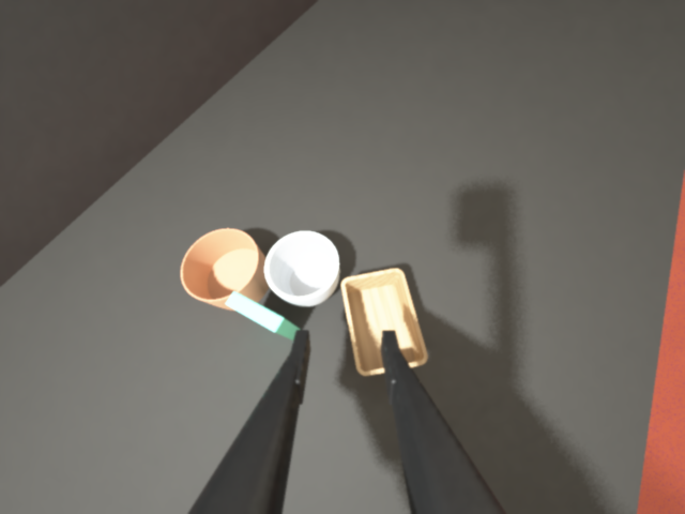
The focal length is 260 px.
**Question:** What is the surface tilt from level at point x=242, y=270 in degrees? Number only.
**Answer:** 0

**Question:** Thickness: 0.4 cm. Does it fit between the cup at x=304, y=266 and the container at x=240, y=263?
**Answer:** Yes.

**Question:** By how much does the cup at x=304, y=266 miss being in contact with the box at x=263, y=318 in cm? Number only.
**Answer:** 1.3

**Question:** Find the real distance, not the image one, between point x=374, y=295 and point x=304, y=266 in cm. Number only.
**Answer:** 7.1

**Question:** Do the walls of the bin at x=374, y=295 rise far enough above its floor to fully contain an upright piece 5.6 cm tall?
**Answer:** No.

